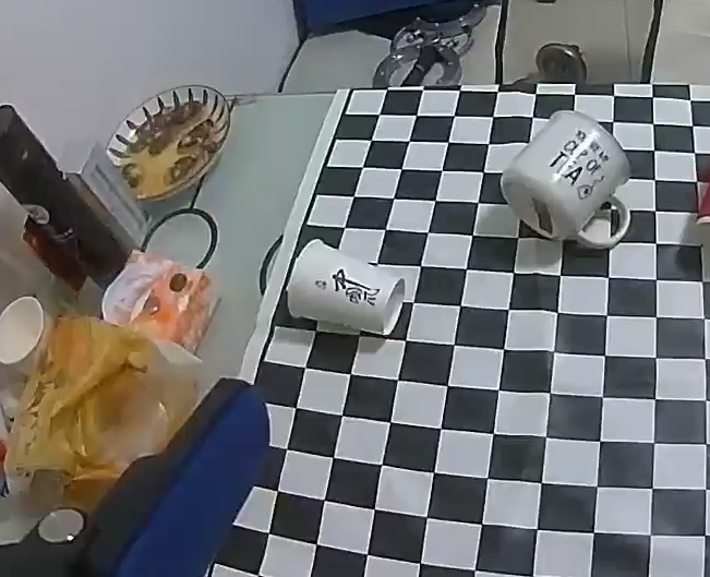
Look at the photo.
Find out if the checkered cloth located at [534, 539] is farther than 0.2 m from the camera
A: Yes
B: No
A

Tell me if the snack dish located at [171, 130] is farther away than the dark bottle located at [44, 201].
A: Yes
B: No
A

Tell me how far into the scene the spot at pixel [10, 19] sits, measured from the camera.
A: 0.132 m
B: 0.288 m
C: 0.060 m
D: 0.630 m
D

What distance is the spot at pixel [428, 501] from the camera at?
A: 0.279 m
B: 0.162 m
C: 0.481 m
C

